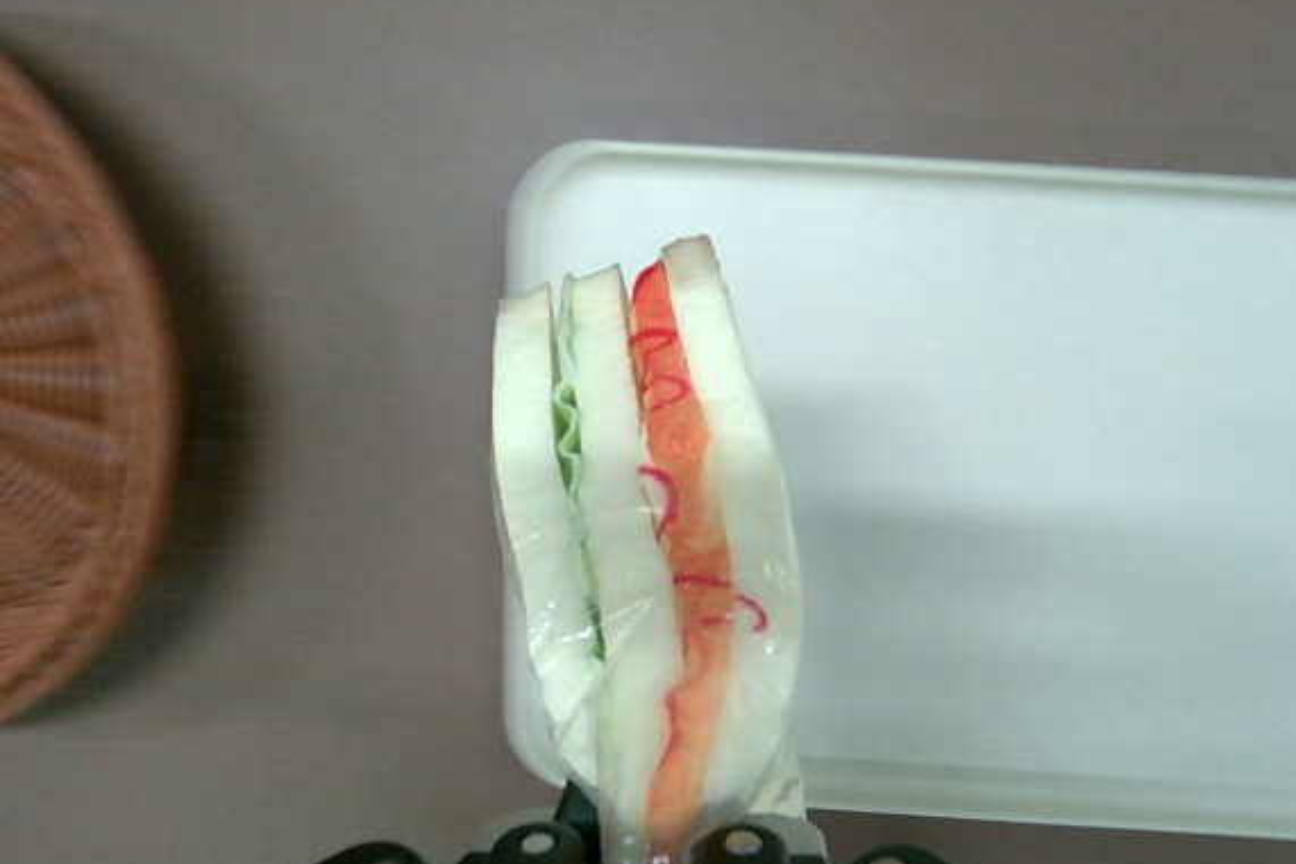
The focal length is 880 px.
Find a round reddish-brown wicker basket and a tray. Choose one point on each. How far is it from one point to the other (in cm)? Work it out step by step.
Round reddish-brown wicker basket: at (87, 366), depth ≈ 34.3 cm
Tray: at (1113, 425), depth ≈ 34.9 cm
Gap across the image ≈ 40.5 cm
Depth gap = 34.9 − 34.3 = 0.6 cm
Total distance = √(gap across the image² + depth gap²) = √(40.5² + 0.6²) = 40.5 cm
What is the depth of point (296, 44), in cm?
33.3
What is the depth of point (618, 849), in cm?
12.6
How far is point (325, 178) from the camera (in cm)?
34.2
